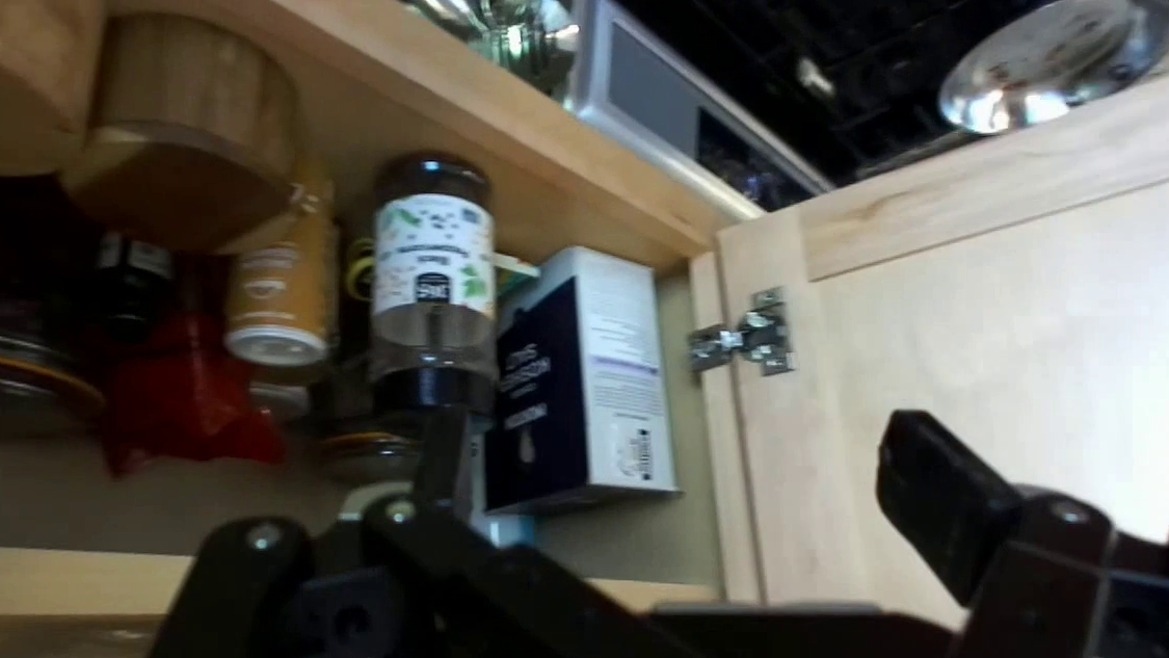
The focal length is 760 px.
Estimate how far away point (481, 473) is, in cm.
58.3
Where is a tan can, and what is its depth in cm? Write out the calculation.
Position in the image: (277, 305)
Opposite edges: (234, 261), (326, 261)
Apparent size = 326 − 234 = 92 px
Actual size ≈ 4.6 cm
Depth = focal length × actual size ÷ apparent size = 760 × 4.6 ÷ 92 = 38.0 cm
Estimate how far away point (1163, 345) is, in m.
0.398
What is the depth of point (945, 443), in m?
0.139
